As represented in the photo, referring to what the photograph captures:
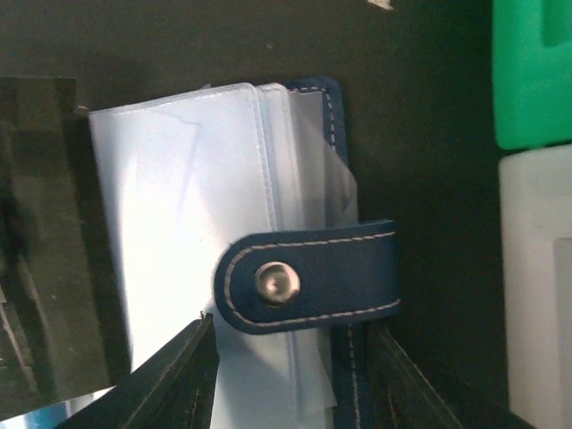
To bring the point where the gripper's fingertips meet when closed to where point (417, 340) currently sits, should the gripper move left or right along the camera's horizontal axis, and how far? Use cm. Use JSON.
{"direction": "right", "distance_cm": 3.4}

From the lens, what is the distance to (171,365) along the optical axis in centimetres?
6.6

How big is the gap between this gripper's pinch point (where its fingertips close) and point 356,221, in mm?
36

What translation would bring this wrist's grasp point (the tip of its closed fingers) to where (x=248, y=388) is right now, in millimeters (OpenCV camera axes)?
(-12, 14, 0)

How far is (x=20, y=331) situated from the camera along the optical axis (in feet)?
0.288

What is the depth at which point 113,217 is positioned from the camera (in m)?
0.099

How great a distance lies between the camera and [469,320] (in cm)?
9.3

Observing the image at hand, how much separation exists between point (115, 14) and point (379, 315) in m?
0.119

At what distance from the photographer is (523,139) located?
0.064m

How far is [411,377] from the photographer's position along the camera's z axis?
2.51 inches

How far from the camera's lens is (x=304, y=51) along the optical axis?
0.100m

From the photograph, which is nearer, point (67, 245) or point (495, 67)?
point (495, 67)

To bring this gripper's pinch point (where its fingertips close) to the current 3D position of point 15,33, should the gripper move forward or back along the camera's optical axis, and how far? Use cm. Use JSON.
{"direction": "forward", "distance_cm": 2.1}

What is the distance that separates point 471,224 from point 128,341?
10.0 centimetres

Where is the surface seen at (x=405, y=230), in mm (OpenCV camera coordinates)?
(34, 4, 95)

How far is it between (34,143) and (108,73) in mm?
37

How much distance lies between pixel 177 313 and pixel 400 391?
60 mm

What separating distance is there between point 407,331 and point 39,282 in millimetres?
98

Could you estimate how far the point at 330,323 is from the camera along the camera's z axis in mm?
79

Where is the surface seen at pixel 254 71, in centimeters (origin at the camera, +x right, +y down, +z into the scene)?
(-0.8, -4.2, 10.2)

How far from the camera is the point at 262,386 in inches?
3.74

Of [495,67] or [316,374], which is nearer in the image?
[495,67]

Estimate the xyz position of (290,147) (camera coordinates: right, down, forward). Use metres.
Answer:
(0.002, -0.018, 0.091)
